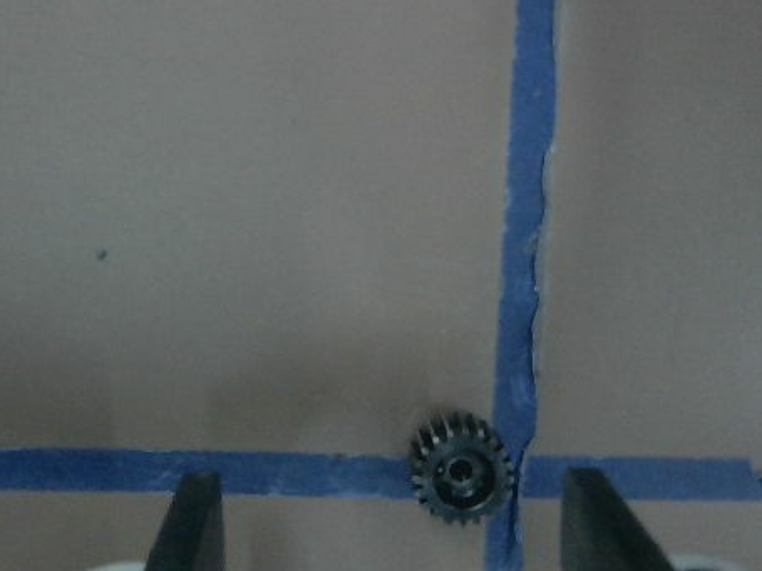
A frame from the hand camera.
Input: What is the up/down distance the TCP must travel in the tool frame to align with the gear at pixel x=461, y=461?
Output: It's 0.5cm up.
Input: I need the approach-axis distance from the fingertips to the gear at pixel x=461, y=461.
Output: 1.1cm or so.
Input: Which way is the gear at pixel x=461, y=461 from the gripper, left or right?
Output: Right, as far as I can tell.
